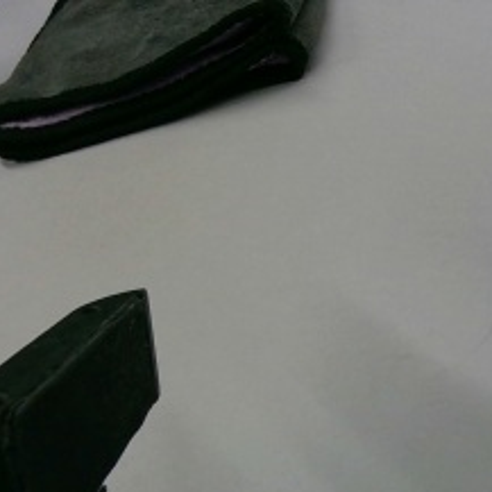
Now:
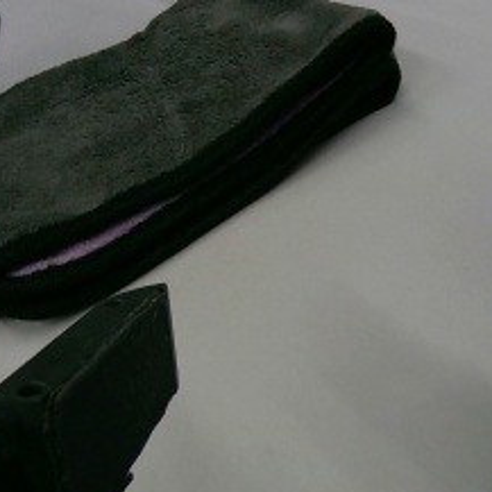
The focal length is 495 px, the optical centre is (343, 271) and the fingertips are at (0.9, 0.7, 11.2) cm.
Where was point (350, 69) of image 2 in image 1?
[249, 40]
